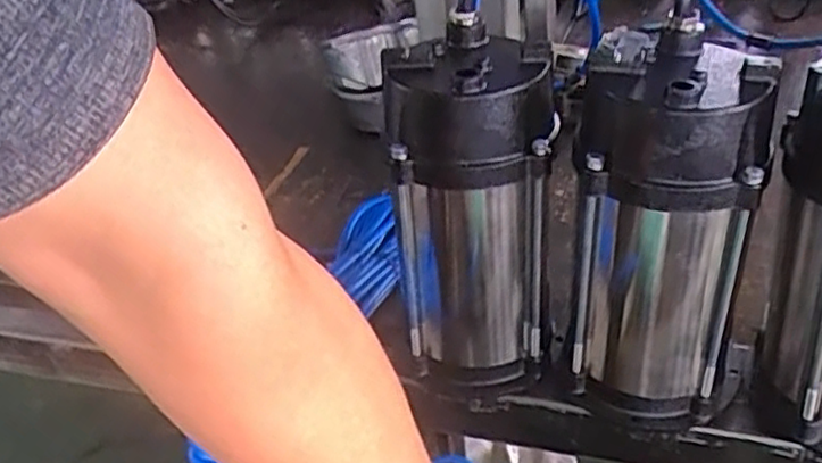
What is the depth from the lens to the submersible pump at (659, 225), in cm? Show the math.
Edge pixels: (682, 30), (641, 418)
Actual size across the line of sight ≈ 26.7 cm
Size in pixels = √((682 − 641)² + (418 − 30)²) = 390 px
Focal length ≈ 780 px
Distance from the camera = focal length × actual size / size in pixels = 780 × 26.7 / 390 = 53.4 cm
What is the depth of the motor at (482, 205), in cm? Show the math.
Edge pixels: (464, 12), (482, 402)
Actual size across the line of sight ≈ 28.8 cm
Size in pixels = √((482 − 464)² + (402 − 12)²) = 390 px
Distance from the camera = focal length × actual size / size in pixels = 780 × 28.8 / 390 = 57.6 cm
